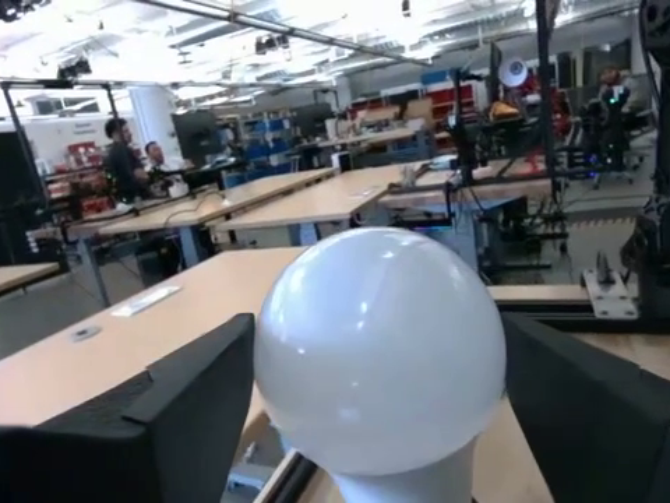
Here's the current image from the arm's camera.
Quick one: depth of the point at (265, 73)?

5.60 m.

From the camera, how far is the point at (493, 200)?

It's about 2.08 m away.

What's the depth of the point at (426, 173) in this frame?

Around 2.64 m.

the point at (177, 101) vs the point at (606, 457), which is further away

the point at (177, 101)

Find the distance between the point at (378, 76) and the camera.

Close to 5.63 m.

What's the distance from my viewpoint to the point at (10, 362)?

0.97 m from the camera.

